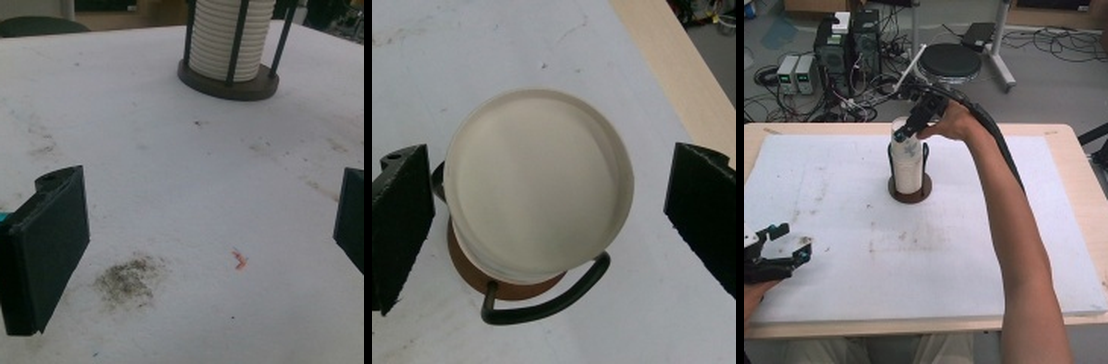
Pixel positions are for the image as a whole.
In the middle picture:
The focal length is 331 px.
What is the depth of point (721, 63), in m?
1.056
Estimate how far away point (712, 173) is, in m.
0.090
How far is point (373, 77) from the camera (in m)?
0.294
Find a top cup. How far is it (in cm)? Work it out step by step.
Position in the image: (540, 183)
Endpoints: (498, 96), (574, 268)
Span in pixels = √((574 - 498)² + (268 - 96)²) = 188 px
Real span ≈ 5.8 cm
Distance = focal length × real span / span in pixels = 331 × 5.8 / 188 = 10.2 cm
